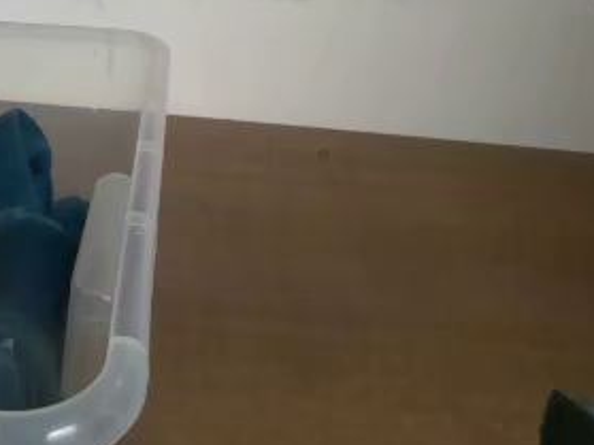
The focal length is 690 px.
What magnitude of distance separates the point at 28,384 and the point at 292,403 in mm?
153

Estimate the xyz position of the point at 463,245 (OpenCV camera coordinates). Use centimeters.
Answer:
(11.1, 1.5, 51.1)

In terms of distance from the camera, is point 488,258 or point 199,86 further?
point 199,86

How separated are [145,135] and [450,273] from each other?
27.8 cm

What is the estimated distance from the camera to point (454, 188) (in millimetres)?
590

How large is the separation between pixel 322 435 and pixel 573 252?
27.8 cm

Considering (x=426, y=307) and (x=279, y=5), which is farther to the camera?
(x=279, y=5)

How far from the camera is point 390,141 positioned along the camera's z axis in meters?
0.653

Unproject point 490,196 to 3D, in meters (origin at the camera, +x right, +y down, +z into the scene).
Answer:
(0.148, -0.021, 0.586)

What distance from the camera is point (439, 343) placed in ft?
1.354

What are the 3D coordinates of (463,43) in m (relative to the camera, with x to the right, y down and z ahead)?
(0.138, -0.154, 0.625)

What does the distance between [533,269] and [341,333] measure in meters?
0.166

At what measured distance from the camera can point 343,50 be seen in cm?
61.3

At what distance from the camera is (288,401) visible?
1.148 ft

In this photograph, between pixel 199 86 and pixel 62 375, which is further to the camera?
pixel 199 86

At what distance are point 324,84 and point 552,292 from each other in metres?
0.260

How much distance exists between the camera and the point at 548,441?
10.1cm

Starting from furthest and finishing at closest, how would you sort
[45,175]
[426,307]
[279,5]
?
[279,5] > [426,307] > [45,175]

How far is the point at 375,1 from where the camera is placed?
594mm

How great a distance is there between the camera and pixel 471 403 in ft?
1.237

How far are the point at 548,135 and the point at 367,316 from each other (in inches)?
13.57

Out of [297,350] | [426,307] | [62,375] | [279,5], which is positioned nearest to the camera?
[62,375]

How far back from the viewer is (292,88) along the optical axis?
0.625 metres
